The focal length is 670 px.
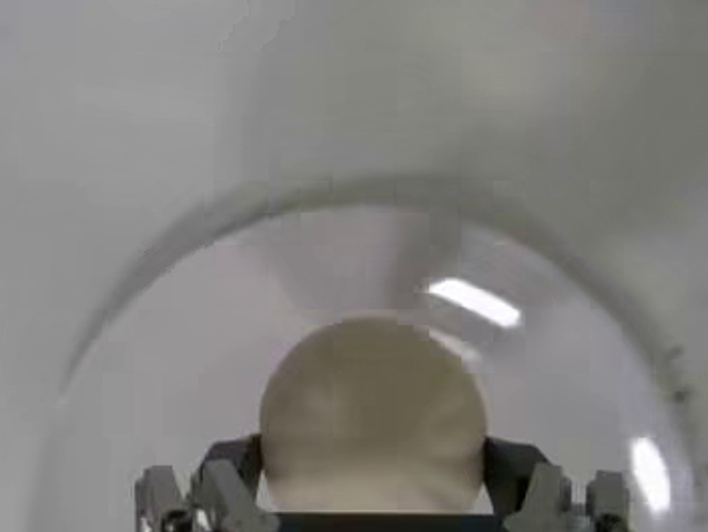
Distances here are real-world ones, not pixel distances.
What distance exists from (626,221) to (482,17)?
0.418ft

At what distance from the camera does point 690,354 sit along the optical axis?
344mm

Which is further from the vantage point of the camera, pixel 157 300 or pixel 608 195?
pixel 608 195

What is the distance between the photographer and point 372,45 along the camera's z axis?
0.34 meters

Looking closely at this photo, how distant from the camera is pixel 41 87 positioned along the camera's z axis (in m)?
0.33

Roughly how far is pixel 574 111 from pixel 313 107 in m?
0.13

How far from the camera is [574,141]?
0.34 metres

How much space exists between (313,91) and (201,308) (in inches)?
4.77

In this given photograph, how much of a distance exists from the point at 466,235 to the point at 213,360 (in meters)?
0.13

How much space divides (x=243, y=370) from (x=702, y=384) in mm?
236

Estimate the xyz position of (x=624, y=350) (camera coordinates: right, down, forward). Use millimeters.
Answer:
(129, 40, 318)

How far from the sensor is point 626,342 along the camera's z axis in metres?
0.32

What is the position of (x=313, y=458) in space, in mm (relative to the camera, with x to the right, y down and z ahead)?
(-13, 64, 218)

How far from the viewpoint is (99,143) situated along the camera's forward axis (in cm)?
32.8

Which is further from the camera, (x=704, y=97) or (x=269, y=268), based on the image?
(x=704, y=97)

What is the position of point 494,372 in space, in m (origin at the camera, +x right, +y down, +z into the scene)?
(0.069, 0.053, 0.327)

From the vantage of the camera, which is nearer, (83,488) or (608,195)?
(83,488)

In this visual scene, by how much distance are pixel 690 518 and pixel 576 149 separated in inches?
7.48

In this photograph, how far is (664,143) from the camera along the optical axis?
13.72 inches

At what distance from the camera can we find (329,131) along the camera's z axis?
0.34 m

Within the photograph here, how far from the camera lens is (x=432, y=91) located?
34.1 centimetres
